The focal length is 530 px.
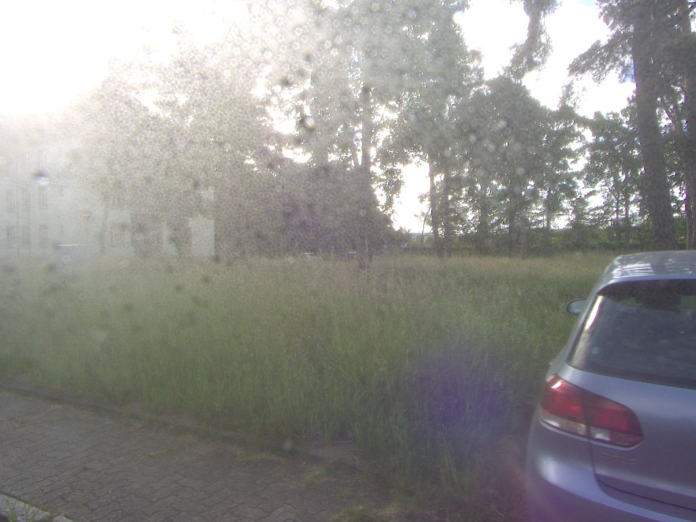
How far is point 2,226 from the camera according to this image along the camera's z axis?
56.3m

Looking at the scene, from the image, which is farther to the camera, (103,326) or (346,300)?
(103,326)

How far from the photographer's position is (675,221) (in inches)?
427

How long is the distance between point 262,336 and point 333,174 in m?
15.9

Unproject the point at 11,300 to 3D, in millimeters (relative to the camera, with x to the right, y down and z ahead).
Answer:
(-4858, 542, 7846)

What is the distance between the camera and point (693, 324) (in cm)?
201

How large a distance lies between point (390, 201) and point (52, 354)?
56.4ft

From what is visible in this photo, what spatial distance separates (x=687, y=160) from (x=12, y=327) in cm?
1154

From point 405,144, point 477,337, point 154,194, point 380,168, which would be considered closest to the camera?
point 477,337

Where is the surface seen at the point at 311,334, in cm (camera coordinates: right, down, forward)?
(-34, 67, 503)

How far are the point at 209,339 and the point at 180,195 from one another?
2386 cm

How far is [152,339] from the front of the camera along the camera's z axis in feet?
17.2

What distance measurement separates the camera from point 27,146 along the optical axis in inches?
630

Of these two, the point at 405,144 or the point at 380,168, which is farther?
the point at 380,168

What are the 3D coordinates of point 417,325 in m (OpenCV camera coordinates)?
(0.57, 0.51, 4.34)

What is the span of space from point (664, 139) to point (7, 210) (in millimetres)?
61870

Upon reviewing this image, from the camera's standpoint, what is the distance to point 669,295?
2069 millimetres

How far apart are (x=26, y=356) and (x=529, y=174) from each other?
4655 centimetres

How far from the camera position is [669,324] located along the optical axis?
220cm

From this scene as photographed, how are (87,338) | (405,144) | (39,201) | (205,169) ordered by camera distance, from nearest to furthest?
(87,338) < (405,144) < (205,169) < (39,201)

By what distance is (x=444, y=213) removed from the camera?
47.1 metres

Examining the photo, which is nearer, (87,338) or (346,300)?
(346,300)

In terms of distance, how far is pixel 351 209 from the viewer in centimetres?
2365
